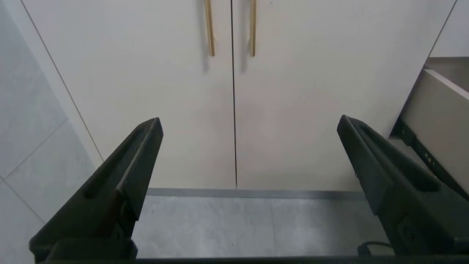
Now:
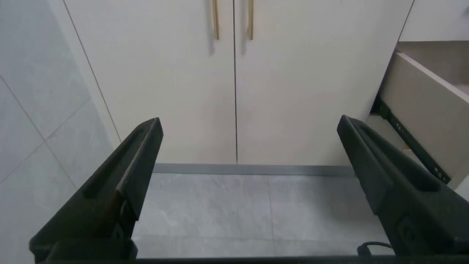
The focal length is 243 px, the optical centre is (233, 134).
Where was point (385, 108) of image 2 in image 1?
[410, 134]
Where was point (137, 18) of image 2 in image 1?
[116, 30]
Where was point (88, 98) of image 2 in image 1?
[63, 121]
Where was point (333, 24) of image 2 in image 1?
[352, 37]
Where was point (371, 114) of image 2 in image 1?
[392, 136]
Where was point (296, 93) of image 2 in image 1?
[305, 115]
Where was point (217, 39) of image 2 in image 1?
[212, 55]
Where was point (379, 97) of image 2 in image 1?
[402, 119]
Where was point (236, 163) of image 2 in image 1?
[235, 188]
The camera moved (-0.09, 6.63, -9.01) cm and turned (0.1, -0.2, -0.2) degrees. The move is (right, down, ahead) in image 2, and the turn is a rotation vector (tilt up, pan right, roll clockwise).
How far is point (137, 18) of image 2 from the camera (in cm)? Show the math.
Match in image 1: (116, 30)
Lens distortion: small
Without the rotation = (116, 30) rotated by (-0.1, 0.2, 0.2) degrees = (117, 30)
Disparity in x = 117 − 137 = -20 px
Pixels from centre = 117 − 233 = -116 px
Depth = (focal length × move right − pixels from centre × move ahead) / disparity = (243 × (-0.09) − (-116) × (-9.01)) / (-20) = (-21.87 − 1045.16) / (-20) = -1067.03 / (-20) = 53.4 cm
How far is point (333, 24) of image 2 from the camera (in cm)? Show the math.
Match in image 1: (352, 37)
Lens distortion: small
Without the rotation = (352, 37) rotated by (-0.1, 0.2, 0.2) degrees = (353, 38)
Disparity in x = 353 − 333 = 20 px
Pixels from centre = 353 − 233 = 120 px
Depth = (focal length × move right − pixels from centre × move ahead) / disparity = (243 × (-0.09) − 120 × (-9.01)) / 20 = (-21.87 − (-1081.2)) / 20 = 1059.33 / 20 = 53.0 cm
